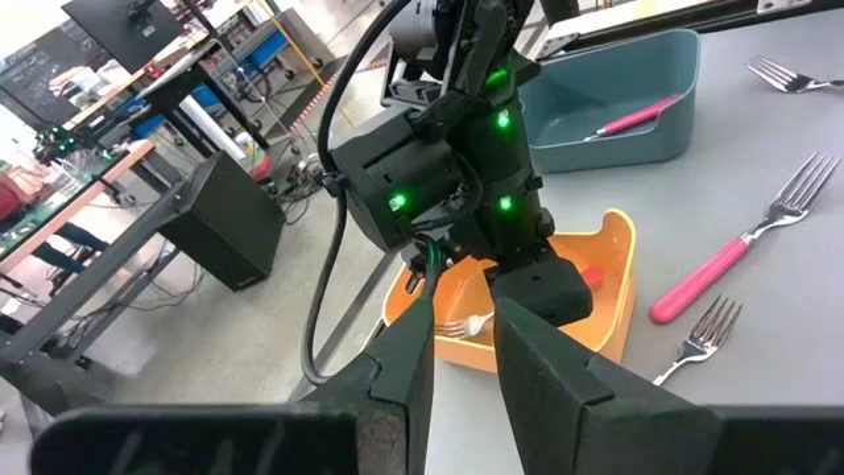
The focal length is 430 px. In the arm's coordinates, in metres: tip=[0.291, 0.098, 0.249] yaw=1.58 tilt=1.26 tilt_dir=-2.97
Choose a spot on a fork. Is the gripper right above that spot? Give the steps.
Fork: at (793, 203)
Going straight down, the gripper lands: below the picture
Error right in the picture ≈ 0.210 m
Error up in the picture ≈ 0.218 m
Picture right, in the arm's axes = (cos(yaw), sin(yaw)) = (cos(1.58), sin(1.58)) = (-0.009, 1.000)
Picture up, in the arm's axes = (-sin(yaw), cos(yaw)) = (-1.000, -0.009)
Move = error right × picture right + error up × picture up = 0.210 × (-0.009, 1.000) + 0.218 × (-1.000, -0.009) = (-0.220, 0.208) m
New position = tip + move = (0.291, 0.098) + (-0.220, 0.208) = (0.071, 0.306) m
Length of the move = √((-0.220)² + 0.208²) = 0.303 m
Lined up (within 0.02 m)? 0.303 ≥ 0.02, so no
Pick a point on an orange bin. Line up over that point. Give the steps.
Orange bin: at (599, 251)
Going straight down, the gripper lands: below the picture
Error right in the picture ≈ 0.054 m
Error up in the picture ≈ 0.213 m
Picture right, in the arm's axes = (cos(yaw), sin(yaw)) = (cos(1.58), sin(1.58)) = (-0.009, 1.000)
Picture up, in the arm's axes = (-sin(yaw), cos(yaw)) = (-1.000, -0.009)
Move = error right × picture right + error up × picture up = 0.054 × (-0.009, 1.000) + 0.213 × (-1.000, -0.009) = (-0.213, 0.052) m
New position = tip + move = (0.291, 0.098) + (-0.213, 0.052) = (0.078, 0.150) m
Length of the move = √((-0.213)² + 0.052²) = 0.219 m
Lined up before moving (within 0.02 m)? 0.219 ≥ 0.02, so no
